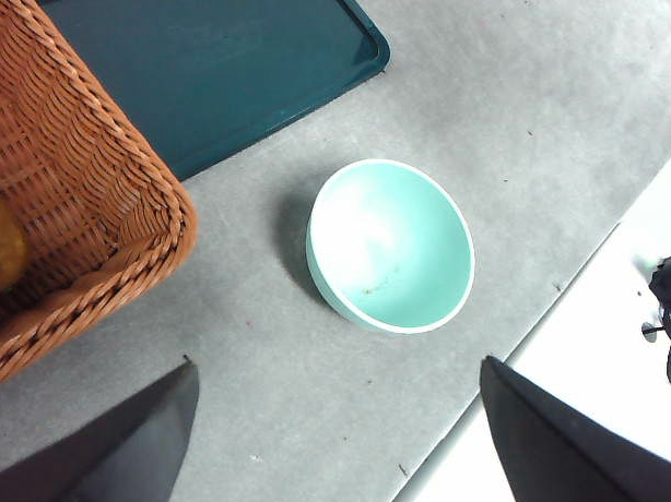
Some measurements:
> does the camera sit more than 17 cm from the bowl seen at 390,246
[a] No [b] Yes
b
> Compare pixel 15,486 with pixel 605,19: which one is closer to the camera?
[a] pixel 15,486 [b] pixel 605,19
a
> Is pixel 13,443 at a shallower depth than pixel 610,341?
[a] No [b] Yes
b
